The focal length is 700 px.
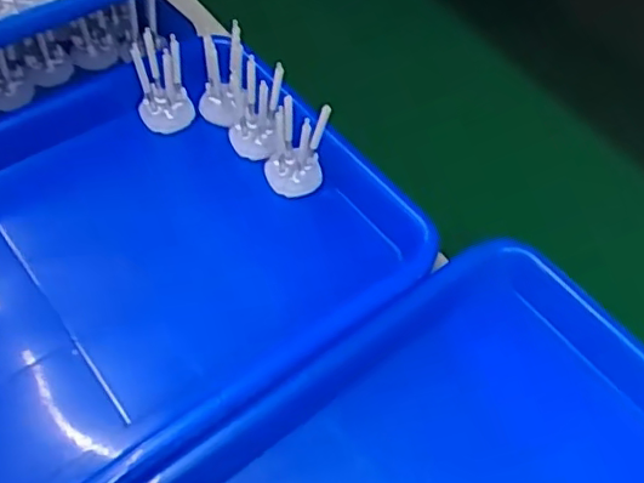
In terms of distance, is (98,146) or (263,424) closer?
(263,424)

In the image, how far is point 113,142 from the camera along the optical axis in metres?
0.48

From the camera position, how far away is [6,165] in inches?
17.86

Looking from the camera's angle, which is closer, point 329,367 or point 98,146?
point 329,367

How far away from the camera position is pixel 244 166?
0.48 meters

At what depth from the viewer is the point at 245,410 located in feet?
1.20

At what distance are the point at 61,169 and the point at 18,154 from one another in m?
0.03

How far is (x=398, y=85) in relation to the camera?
53.99 inches

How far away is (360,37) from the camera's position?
51.96 inches

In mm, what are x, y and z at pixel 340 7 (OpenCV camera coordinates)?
(33, -424, 1266)

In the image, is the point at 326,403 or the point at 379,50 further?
the point at 379,50

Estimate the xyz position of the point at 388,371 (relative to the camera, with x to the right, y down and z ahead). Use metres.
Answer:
(0.038, 0.075, 0.404)

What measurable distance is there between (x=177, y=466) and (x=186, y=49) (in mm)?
289

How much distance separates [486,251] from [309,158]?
128mm

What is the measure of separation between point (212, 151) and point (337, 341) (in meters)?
0.17

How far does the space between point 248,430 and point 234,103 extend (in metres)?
0.23

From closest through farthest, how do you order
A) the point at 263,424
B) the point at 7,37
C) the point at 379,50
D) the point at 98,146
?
the point at 263,424 → the point at 7,37 → the point at 98,146 → the point at 379,50

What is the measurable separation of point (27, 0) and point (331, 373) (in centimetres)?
30.4

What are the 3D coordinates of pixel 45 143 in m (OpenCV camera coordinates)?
(-0.184, -0.065, 0.464)

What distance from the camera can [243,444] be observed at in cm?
36.6

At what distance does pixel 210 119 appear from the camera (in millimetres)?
499

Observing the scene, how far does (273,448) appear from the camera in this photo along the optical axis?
1.229 feet

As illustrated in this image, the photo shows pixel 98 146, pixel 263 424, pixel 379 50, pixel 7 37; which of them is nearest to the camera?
pixel 263 424
